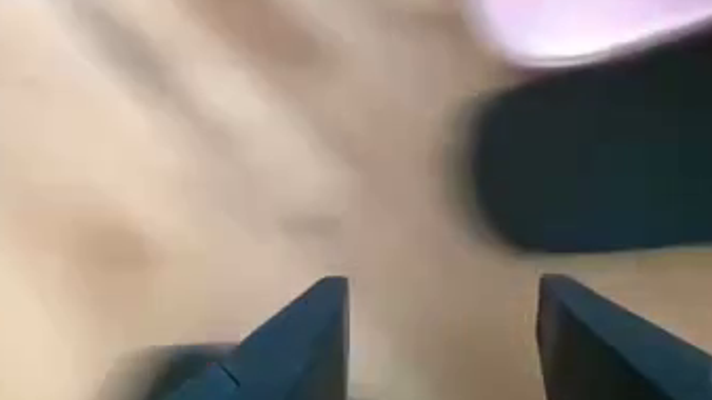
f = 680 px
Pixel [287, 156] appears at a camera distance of 13.6 in.
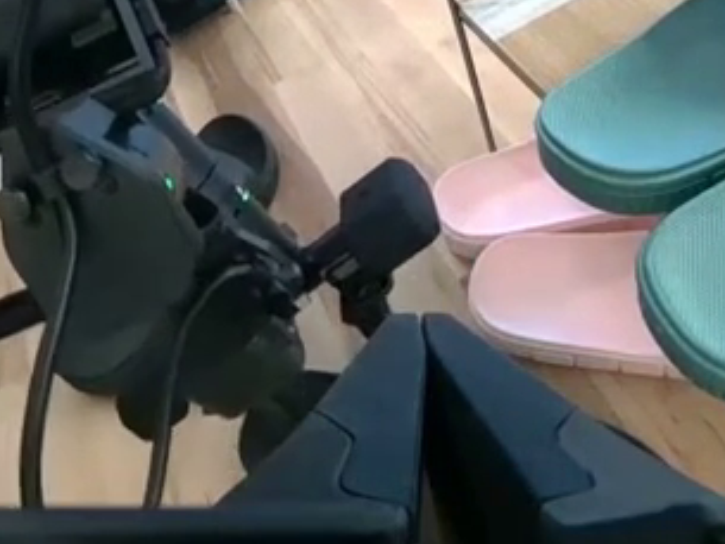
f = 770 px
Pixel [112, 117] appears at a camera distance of 10.8 in.
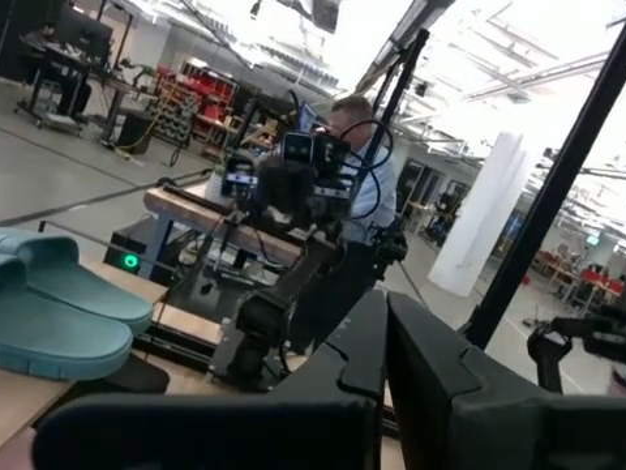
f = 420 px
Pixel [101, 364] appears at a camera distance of 16.2 in.
